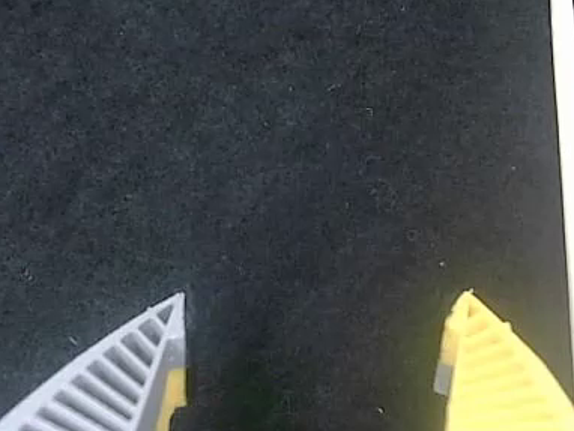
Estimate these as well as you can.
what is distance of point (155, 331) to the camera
Close to 0.12 meters.

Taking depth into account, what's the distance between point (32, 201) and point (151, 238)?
About 0.03 meters apart.

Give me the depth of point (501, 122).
It's roughly 0.18 meters from the lens.

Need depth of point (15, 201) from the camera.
About 0.15 meters.

